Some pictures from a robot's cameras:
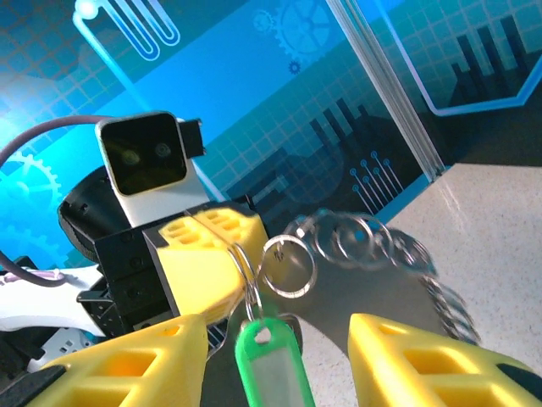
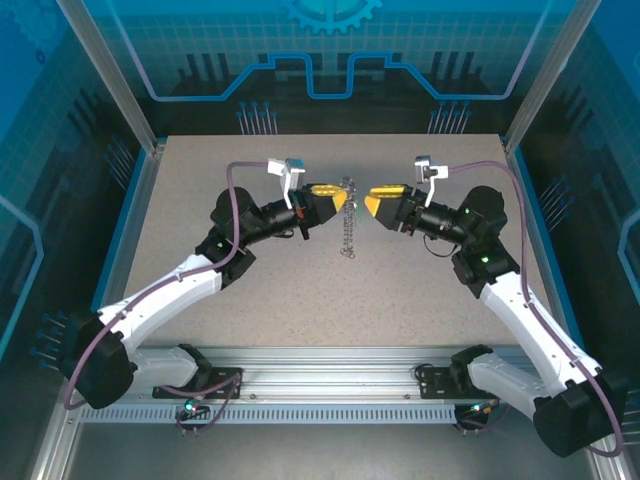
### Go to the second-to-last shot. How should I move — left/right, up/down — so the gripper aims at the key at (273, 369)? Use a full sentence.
To aim the arm at the key at (273, 369), jog it 0.1 centimetres to the left and 4.0 centimetres down.

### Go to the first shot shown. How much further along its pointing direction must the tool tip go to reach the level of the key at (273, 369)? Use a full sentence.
The gripper's remaining advance to be level with the key at (273, 369) is 1.8 centimetres.

